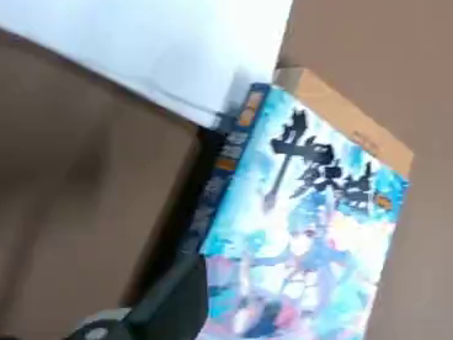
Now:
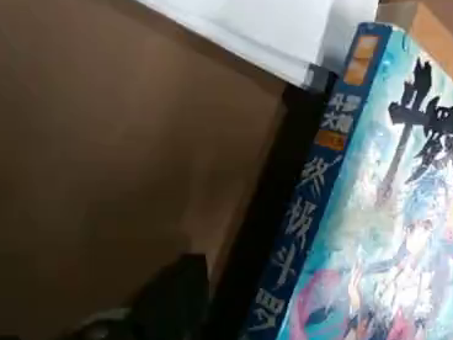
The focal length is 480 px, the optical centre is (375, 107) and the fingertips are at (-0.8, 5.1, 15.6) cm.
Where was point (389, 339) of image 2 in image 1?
[278, 322]
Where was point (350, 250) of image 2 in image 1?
[240, 244]
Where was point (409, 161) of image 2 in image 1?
[291, 182]
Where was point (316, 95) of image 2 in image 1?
[222, 134]
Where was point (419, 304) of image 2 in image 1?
[305, 298]
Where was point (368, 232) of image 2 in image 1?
[256, 232]
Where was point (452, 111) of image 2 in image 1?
[328, 147]
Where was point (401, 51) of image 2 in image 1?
[280, 102]
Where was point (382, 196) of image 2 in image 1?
[267, 206]
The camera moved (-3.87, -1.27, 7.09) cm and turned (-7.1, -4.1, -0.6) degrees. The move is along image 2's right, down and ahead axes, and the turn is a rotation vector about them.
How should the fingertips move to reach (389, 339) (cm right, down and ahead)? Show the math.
In image 1: (278, 322)
Lens distortion: small
Corrected for the turn = (278, 322) rotated by (7.1, 4.1, 0.6) degrees = (315, 251)
Disparity in y = 251 - 339 = -88 px
Pixels from centre = 251 - 107 = 144 px
Depth = (focal length * move down - pixels from centre * move ahead) / disparity = (480 * (-1.27) - 144 * 7.09) / (-88) = (-609.6 - 1020.96) / (-88) = -1630.56 / (-88) = 18.5 cm
Right of the camera = (x - centre x) * depth / focal length = (389 - 375) * 18.5 / 480 = 0.5 cm
Down from the camera = (y - centre y) * depth / focal length = (339 - 107) * 18.5 / 480 = 8.9 cm
Offset = (right, down, depth) - fingertips = (0.5, 8.9, 18.5) - (-0.8, 5.1, 15.6) = (1.3, 3.8, 2.9) cm
Between the fingers? no
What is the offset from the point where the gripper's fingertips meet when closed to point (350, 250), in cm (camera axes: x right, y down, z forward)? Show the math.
In image 1: (240, 244)
Lens distortion: small
Corrected for the turn = (240, 244) rotated by (7.1, 4.1, 0.6) degrees = (278, 179)
Disparity in x = 278 - 350 = -72 px
Pixels from centre = 278 - 375 = -97 px
Depth = (focal length * move right - pixels from centre * move ahead) / disparity = (480 * (-3.87) - (-97) * 7.09) / (-72) = (-1857.6 - (-687.73)) / (-72) = -1169.87 / (-72) = 16.2 cm
Right of the camera = (x - centre x) * depth / focal length = (350 - 375) * 16.2 / 480 = -0.8 cm
Down from the camera = (y - centre y) * depth / focal length = (250 - 107) * 16.2 / 480 = 4.8 cm
Offset = (right, down, depth) - fingertips = (-0.8, 4.8, 16.2) - (-0.8, 5.1, 15.6) = (0.0, -0.3, 0.6) cm
Between the fingers? maybe
